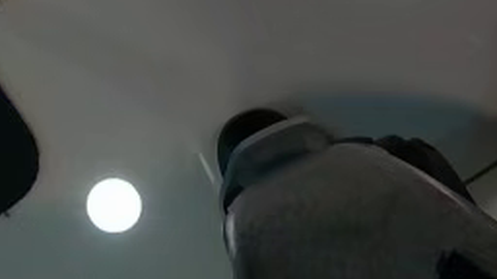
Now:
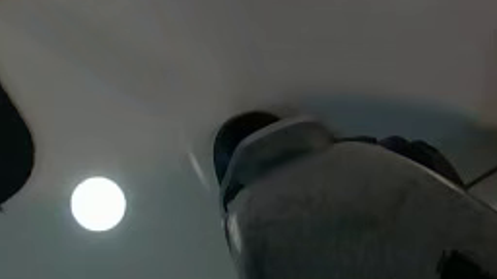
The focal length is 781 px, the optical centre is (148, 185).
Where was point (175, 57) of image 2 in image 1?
[177, 57]
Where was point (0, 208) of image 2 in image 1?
[7, 213]
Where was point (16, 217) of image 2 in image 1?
[23, 223]
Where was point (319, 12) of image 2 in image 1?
[320, 7]
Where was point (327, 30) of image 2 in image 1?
[328, 25]
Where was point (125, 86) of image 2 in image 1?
[128, 88]
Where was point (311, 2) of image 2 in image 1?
out of view
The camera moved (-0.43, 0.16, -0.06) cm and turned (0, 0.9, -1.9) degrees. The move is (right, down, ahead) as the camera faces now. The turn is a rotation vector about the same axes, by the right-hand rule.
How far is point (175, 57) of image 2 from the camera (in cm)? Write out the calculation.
Same point in image 1: (177, 57)
Lens distortion: small
Without the rotation = (177, 57) rotated by (0, -0.9, 1.9) degrees = (169, 58)
Shift in x = 169 - 175 = -6 px, too small to triangulate
Depth ≈ 57.7 cm
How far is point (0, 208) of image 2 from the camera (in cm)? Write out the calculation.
Same point in image 1: (7, 213)
Lens distortion: small
Without the rotation = (7, 213) rotated by (0, -0.9, 1.9) degrees = (-7, 208)
Shift in x = -7 - 0 = -7 px, too small to triangulate
Depth ≈ 59.1 cm
